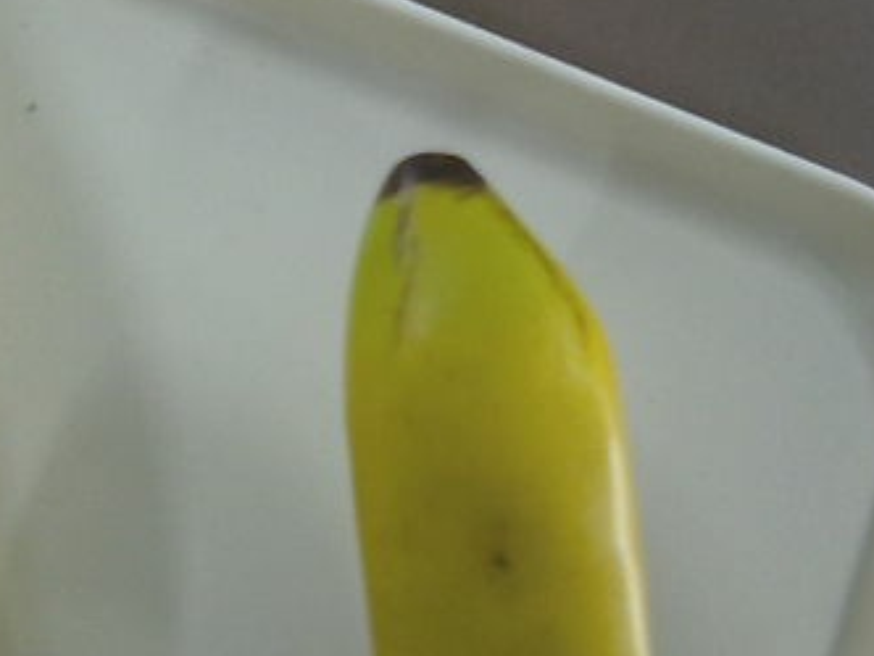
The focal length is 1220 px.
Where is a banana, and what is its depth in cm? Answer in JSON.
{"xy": [496, 499], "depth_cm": 12.2}
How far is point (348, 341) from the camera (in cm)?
13.9
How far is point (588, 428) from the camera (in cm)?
12.7
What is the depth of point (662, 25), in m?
0.205
